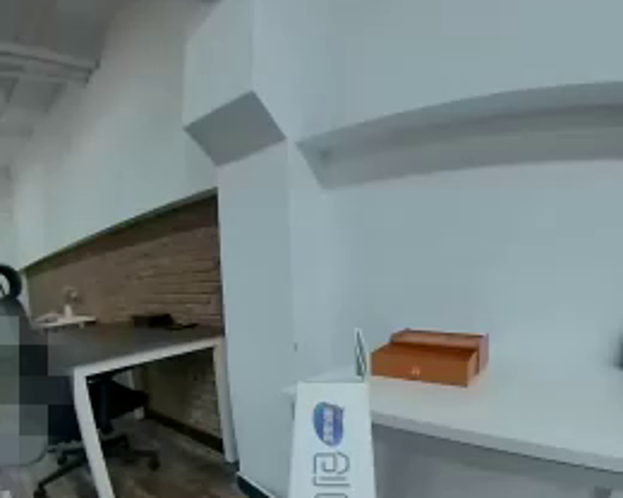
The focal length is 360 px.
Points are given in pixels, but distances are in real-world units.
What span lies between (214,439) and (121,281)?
1.789 meters

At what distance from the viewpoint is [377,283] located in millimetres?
1644

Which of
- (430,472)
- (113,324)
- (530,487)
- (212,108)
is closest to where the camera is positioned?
(530,487)

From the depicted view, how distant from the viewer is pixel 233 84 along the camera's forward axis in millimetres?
1621

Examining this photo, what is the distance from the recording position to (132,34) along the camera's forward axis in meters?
2.936

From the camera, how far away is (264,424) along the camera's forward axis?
1753 mm

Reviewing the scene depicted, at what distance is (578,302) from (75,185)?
438.2 centimetres

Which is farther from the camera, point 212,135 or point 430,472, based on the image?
point 212,135

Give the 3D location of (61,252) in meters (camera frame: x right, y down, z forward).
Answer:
(-3.134, -0.093, 4.145)

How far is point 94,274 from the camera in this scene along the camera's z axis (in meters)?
3.657

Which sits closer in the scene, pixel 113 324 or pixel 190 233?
pixel 190 233

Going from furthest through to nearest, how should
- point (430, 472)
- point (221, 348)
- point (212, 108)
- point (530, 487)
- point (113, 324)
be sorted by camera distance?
1. point (113, 324)
2. point (221, 348)
3. point (212, 108)
4. point (430, 472)
5. point (530, 487)

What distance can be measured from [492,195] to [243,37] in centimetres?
126.3

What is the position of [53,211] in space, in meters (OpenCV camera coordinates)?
(-3.164, -0.600, 4.094)

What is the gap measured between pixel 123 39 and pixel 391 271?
126.72 inches

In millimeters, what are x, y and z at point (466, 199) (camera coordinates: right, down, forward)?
(619, -217, 1430)

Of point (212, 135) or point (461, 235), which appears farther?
point (212, 135)

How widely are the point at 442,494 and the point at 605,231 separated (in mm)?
1312

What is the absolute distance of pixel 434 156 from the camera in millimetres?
1517

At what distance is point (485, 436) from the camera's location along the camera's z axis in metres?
0.639

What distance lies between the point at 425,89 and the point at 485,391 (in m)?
1.113

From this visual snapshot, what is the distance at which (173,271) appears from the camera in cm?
272.4

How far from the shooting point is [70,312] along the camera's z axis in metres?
4.084
